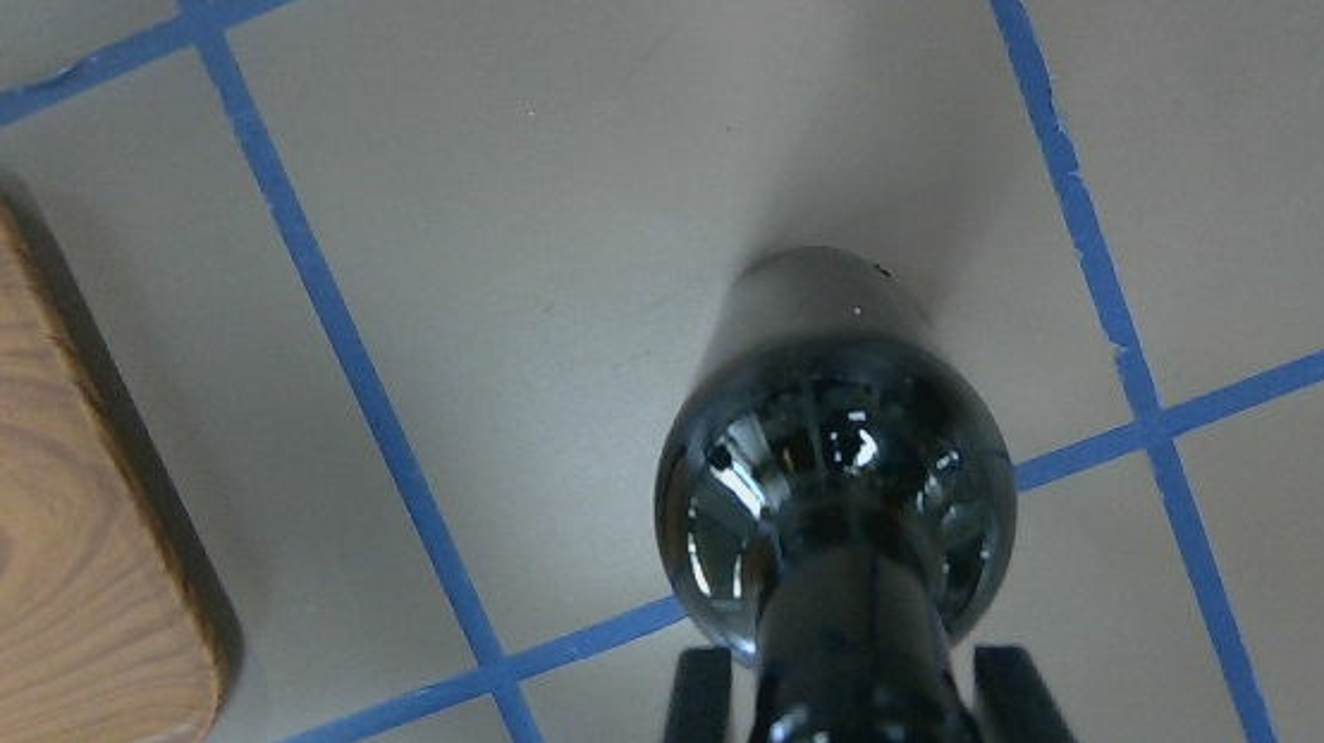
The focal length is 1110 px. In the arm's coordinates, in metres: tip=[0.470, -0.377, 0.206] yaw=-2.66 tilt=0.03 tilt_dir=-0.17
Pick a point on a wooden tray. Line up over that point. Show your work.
Wooden tray: pixel (113, 674)
Going straight down, the gripper lands at: (851, 705)
Gap right in the image ≈ -0.250 m
Gap up in the image ≈ -0.089 m, ignoring height (the point only appears above the landing spot because of the viewpoint)
Image right, in the arm's axes = (cos(yaw), sin(yaw)) = (cos(-2.66), sin(-2.66)) = (-0.886, -0.463)
Image up, in the arm's axes = (-sin(yaw), cos(yaw)) = (0.463, -0.886)
Move = gap right × image right + gap up × image up = -0.250 × (-0.886, -0.463) + (-0.089) × (0.463, -0.886) = (0.180, 0.195) m
Target = tip + move = (0.470, -0.377) + (0.180, 0.195) = (0.650, -0.182) m
Length of the move = √(0.180² + 0.195²) = 0.265 m
Lined up before the move (within 0.02 m)? 0.265 ≥ 0.02, so no
